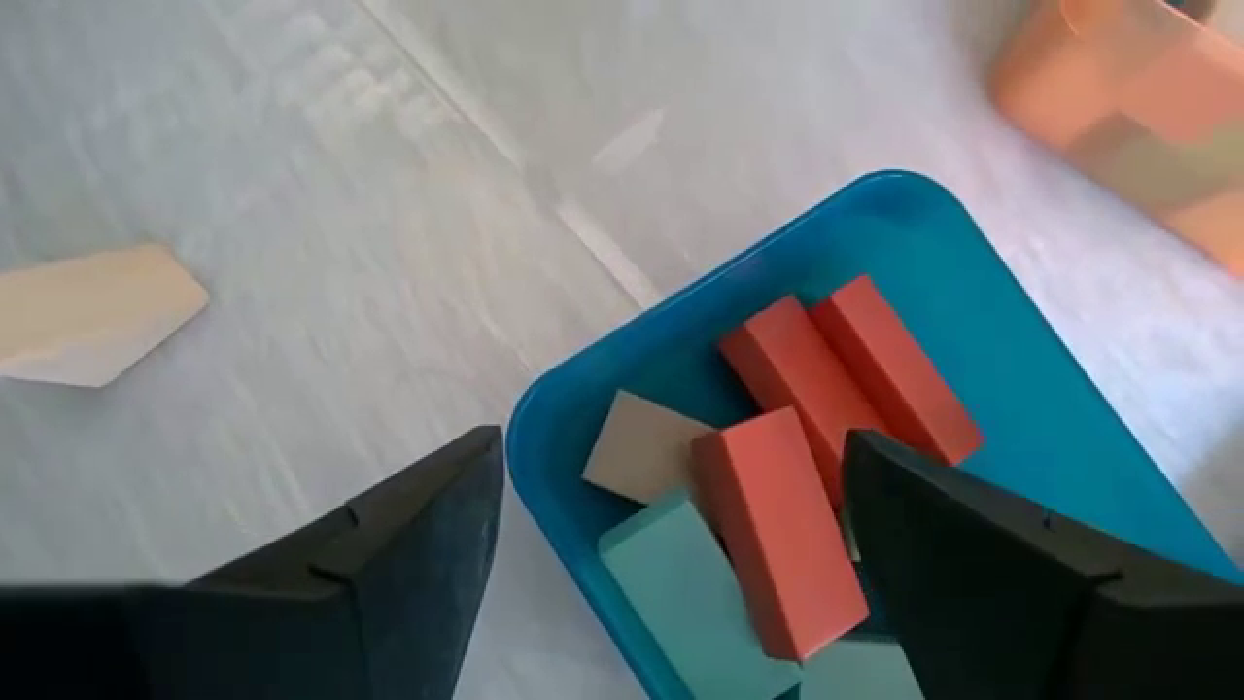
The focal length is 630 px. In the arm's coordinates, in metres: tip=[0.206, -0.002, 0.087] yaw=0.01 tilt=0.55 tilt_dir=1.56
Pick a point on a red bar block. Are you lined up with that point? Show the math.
Red bar block: at (753, 473)
Going straight down, the gripper lands at: (651, 463)
Gap right in the image ≈ 0.025 m
Gap up in the image ≈ -0.002 m
Image right, in the arm's axes = (cos(yaw), sin(yaw)) = (cos(0.01), sin(0.01)) = (1.000, 0.010)
Image up, in the arm's axes = (-sin(yaw), cos(yaw)) = (-0.010, 1.000)
Move = gap right × image right + gap up × image up = 0.025 × (1.000, 0.010) + (-0.002) × (-0.010, 1.000) = (0.025, -0.002) m
New position = tip + move = (0.206, -0.002) + (0.025, -0.002) = (0.231, -0.004) m
Distance to move = √(0.025² + (-0.002)²) = 0.025 m
Lined up (within 0.02 m)? 0.025 ≥ 0.02, so no
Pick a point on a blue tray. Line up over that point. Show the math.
Blue tray: at (891, 232)
Going straight down, the gripper lands at: (651, 463)
Gap right in the image ≈ 0.064 m
Gap up in the image ≈ 0.062 m
Image right, in the arm's axes = (cos(yaw), sin(yaw)) = (cos(0.01), sin(0.01)) = (1.000, 0.010)
Image up, in the arm's axes = (-sin(yaw), cos(yaw)) = (-0.010, 1.000)
Move = gap right × image right + gap up × image up = 0.064 × (1.000, 0.010) + 0.062 × (-0.010, 1.000) = (0.063, 0.063) m
New position = tip + move = (0.206, -0.002) + (0.063, 0.063) = (0.269, 0.061) m
Distance to move = √(0.063² + 0.063²) = 0.089 m
Lined up already (within 0.02 m)? 0.089 ≥ 0.02, so no
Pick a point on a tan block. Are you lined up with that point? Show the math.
Tan block: at (92, 308)
Going straight down, the gripper lands at: (651, 463)
Gap right in the image ≈ -0.164 m
Gap up in the image ≈ 0.044 m
Image right, in the arm's axes = (cos(yaw), sin(yaw)) = (cos(0.01), sin(0.01)) = (1.000, 0.010)
Image up, in the arm's axes = (-sin(yaw), cos(yaw)) = (-0.010, 1.000)
Move = gap right × image right + gap up × image up = -0.164 × (1.000, 0.010) + 0.044 × (-0.010, 1.000) = (-0.164, 0.042) m
New position = tip + move = (0.206, -0.002) + (-0.164, 0.042) = (0.042, 0.040) m
Distance to move = √((-0.164)² + 0.042²) = 0.169 m
Lined up (within 0.02 m)? 0.169 ≥ 0.02, so no
